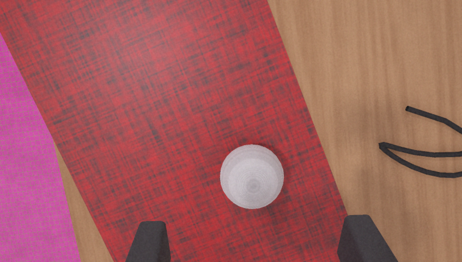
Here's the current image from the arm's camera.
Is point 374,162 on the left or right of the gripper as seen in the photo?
right

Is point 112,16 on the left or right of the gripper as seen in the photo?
left

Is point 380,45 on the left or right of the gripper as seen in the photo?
right

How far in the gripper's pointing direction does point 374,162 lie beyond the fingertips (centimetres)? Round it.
15 cm

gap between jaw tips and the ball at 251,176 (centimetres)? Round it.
12 cm

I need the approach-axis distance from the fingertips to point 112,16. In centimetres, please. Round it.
21 cm

